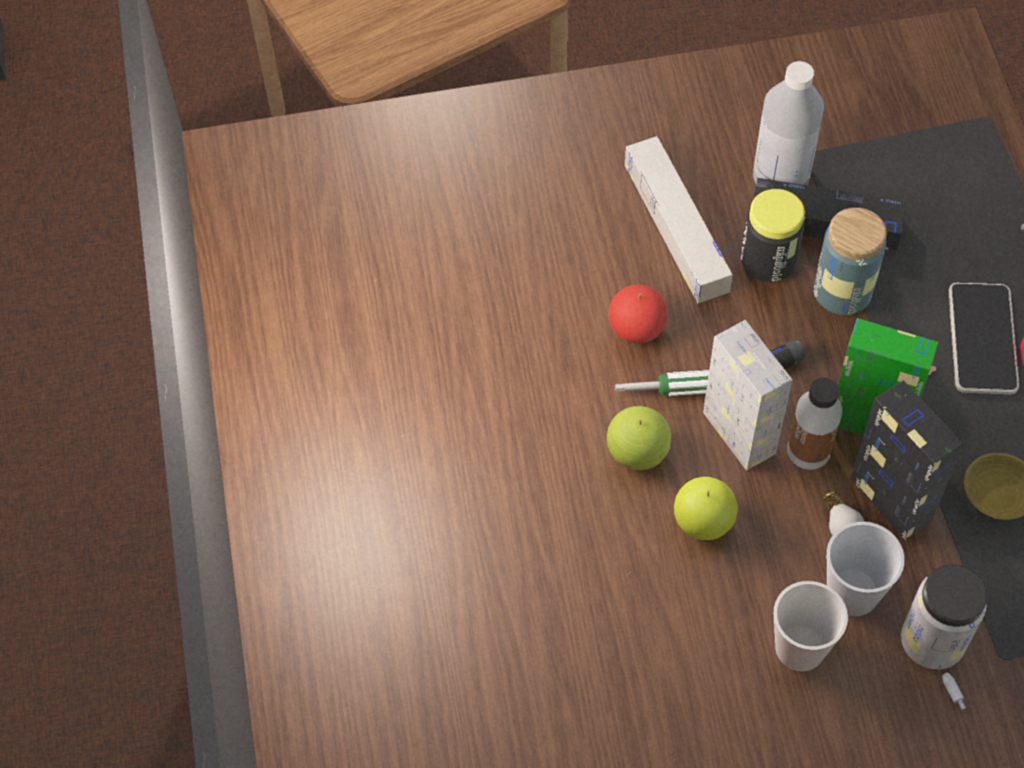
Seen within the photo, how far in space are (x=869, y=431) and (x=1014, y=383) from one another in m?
0.24

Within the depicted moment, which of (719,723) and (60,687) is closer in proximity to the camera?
(719,723)

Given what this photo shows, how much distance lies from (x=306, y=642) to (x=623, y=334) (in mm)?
491

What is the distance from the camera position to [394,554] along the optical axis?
1982 millimetres

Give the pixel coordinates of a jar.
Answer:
(773,235)

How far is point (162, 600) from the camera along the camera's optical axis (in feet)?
9.76

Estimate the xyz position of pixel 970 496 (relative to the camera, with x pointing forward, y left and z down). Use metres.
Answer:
(1.976, -0.489, 0.120)

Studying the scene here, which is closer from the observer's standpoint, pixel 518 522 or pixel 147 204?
pixel 147 204

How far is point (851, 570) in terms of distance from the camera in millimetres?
1959

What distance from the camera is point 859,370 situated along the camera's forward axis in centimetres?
193.2

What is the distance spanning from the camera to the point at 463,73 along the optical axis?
3498mm

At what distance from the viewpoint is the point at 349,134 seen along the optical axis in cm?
226.2

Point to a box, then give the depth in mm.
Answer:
(678,220), 2143 mm

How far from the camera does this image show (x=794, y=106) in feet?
6.80

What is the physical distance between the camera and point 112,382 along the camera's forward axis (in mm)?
3178

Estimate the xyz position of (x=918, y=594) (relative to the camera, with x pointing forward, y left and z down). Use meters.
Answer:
(1.833, -0.402, 0.208)

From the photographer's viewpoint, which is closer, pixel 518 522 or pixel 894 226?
pixel 518 522

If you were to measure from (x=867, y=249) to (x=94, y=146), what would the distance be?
6.091 feet

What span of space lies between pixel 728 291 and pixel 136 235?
1518 mm
